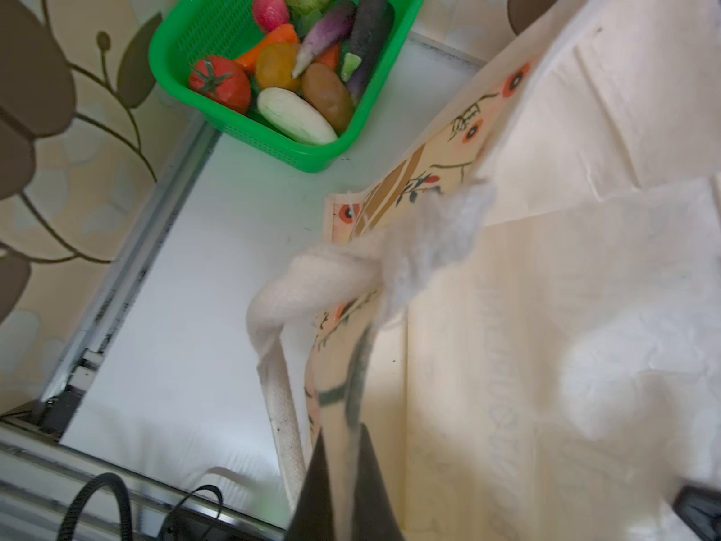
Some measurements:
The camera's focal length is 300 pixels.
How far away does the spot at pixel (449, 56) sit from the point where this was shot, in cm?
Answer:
54.0
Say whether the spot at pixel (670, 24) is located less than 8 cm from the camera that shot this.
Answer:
no
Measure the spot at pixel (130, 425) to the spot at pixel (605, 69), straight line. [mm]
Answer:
471
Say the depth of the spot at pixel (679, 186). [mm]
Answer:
139
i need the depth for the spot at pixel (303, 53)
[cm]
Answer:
38.9
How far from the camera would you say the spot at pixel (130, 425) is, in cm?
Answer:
32.5
